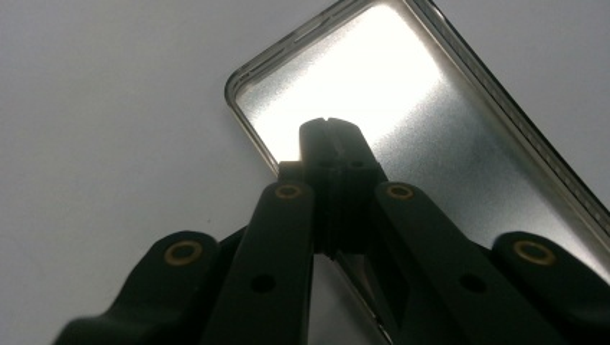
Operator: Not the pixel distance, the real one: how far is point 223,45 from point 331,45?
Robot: Roughly 40 mm.
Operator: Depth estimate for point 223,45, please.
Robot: Roughly 117 mm.
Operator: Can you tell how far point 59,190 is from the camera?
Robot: Roughly 112 mm.
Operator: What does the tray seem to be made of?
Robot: It seems to be made of metal.
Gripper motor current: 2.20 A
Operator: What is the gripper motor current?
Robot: 2.20 A
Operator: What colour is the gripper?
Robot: Black
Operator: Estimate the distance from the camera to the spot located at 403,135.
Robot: Roughly 112 mm.
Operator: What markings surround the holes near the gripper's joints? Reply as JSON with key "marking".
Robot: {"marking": "brass-coloured rings"}
